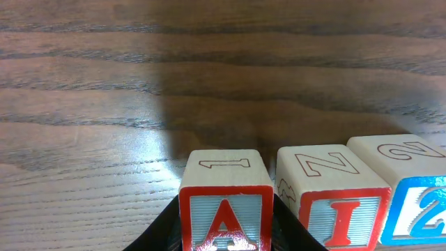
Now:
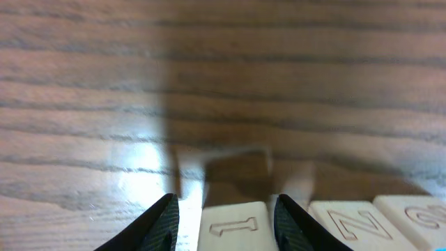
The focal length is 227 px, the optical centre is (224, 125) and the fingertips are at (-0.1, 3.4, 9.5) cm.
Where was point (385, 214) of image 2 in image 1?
[356, 153]
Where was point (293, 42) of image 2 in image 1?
out of view
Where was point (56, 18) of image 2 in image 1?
out of view
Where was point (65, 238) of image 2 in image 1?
[30, 201]
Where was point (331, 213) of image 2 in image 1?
[298, 155]
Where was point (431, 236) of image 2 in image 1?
[401, 168]
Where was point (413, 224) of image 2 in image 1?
[384, 158]
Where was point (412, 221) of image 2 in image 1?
[384, 156]
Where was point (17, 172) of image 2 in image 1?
out of view
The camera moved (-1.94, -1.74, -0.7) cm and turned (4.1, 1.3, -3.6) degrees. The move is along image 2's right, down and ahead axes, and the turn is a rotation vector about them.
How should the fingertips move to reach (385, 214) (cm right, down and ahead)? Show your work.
Match in image 1: (356, 153)
Lens distortion: small
Without the rotation = (356, 153) rotated by (-4.1, -1.3, 3.6) degrees = (348, 177)
Parallax in x = 348 - 385 = -37 px
Pixels from centre = 348 - 224 = 124 px
Depth = (focal length * move right - pixels from centre * move ahead) / parallax = (227 * (-1.94) - 124 * (-0.7)) / (-37) = (-440.38 - (-86.8)) / (-37) = -353.58 / (-37) = 9.6 cm
Right of the camera = (x - centre x) * depth / focal length = (385 - 224) * 9.6 / 227 = 6.8 cm
Down from the camera = (y - centre y) * depth / focal length = (214 - 125) * 9.6 / 227 = 3.8 cm
From the fingertips = (right, down, depth) - fingertips = (6.8, 3.8, 9.6) - (-0.1, 3.4, 9.5) = (6.9, 0.4, 0.1) cm
Between the fingers? no
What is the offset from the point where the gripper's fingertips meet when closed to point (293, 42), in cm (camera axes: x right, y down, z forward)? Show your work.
Match in image 1: out of view, so can't triangulate
Depth ≈ 8.3 cm
Right of the camera = (x - centre x) * depth / focal length = (293 - 224) * 8.3 / 227 = 2.5 cm
Down from the camera = (y - centre y) * depth / focal length = (42 - 125) * 8.3 / 227 = -3.0 cm
From the fingertips = (right, down, depth) - fingertips = (2.5, -3.0, 8.3) - (-0.1, 3.4, 9.5) = (2.6, -6.4, -1.2) cm
Between the fingers? no
